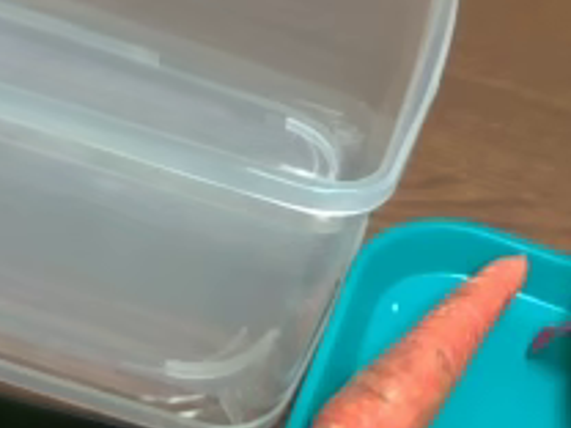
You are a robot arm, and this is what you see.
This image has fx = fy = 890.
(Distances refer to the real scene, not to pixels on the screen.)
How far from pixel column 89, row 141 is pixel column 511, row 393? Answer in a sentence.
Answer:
Pixel column 511, row 393 and pixel column 89, row 141 sit about 7.0 in from each other.
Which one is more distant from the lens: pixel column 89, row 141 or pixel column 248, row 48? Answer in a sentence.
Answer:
Between pixel column 248, row 48 and pixel column 89, row 141, the one that lies farther from the camera is pixel column 248, row 48.
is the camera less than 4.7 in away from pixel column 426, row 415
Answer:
nope
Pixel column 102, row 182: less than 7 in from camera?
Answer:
nope
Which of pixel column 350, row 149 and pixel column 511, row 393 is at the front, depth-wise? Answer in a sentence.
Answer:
Between pixel column 350, row 149 and pixel column 511, row 393, the one that comes first in depth is pixel column 511, row 393.
